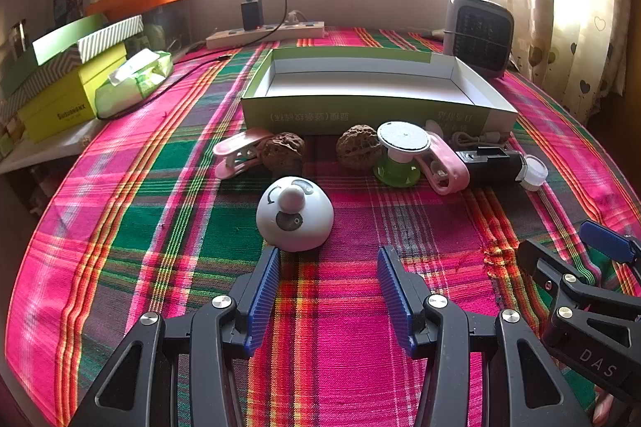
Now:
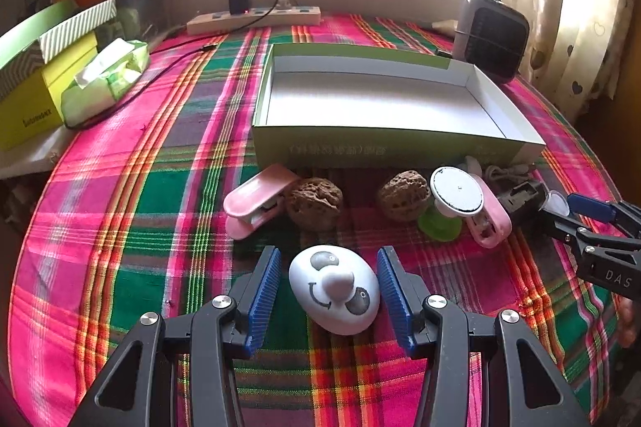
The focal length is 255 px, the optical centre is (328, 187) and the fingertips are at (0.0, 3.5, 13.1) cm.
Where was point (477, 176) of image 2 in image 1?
[434, 133]
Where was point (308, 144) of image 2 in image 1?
[284, 113]
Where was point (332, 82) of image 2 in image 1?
[323, 78]
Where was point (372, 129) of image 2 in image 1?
[334, 97]
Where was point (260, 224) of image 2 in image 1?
[242, 170]
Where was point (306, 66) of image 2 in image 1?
[302, 67]
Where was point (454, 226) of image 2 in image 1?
[410, 175]
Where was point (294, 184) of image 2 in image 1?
[268, 138]
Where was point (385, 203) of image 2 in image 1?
[340, 150]
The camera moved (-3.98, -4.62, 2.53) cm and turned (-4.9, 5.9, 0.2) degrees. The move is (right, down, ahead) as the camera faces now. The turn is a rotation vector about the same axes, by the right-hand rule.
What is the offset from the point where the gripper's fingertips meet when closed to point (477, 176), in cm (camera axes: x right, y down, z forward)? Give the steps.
Same point in image 1: (434, 133)
Lens distortion: too large to triangulate
Estimated depth ≈ 15.3 cm
Right of the camera ≈ 10.2 cm
Down from the camera ≈ -0.8 cm
Offset = (right, down, depth) - fingertips = (10.2, -0.8, 15.3) - (0.0, 3.5, 13.1) = (10.2, -4.3, 2.2) cm
Between the fingers? no
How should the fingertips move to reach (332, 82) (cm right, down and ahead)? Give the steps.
Same point in image 1: (323, 78)
Lens distortion: small
With the camera's turn undone = (323, 78) rotated by (4.9, -5.9, -0.2) degrees = (295, 50)
Shift in x = 295 - 332 = -37 px
Pixels from centre = 295 - 328 = -33 px
Depth = (focal length · move right - pixels from centre · move ahead) / shift = (255 · (-3.98) - (-33) · 2.53) / (-37) = (-1014.9 - (-83.49)) / (-37) = -931.41 / (-37) = 25.2 cm
Right of the camera ≈ 0.4 cm
Down from the camera ≈ -11.1 cm
Offset = (right, down, depth) - fingertips = (0.4, -11.1, 25.2) - (0.0, 3.5, 13.1) = (0.4, -14.6, 12.1) cm
Between the fingers? no
